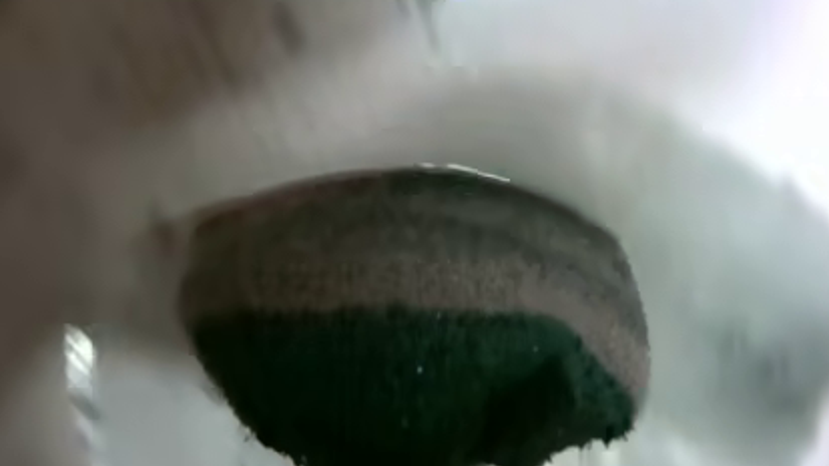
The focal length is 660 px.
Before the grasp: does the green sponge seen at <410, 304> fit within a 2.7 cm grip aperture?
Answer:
no
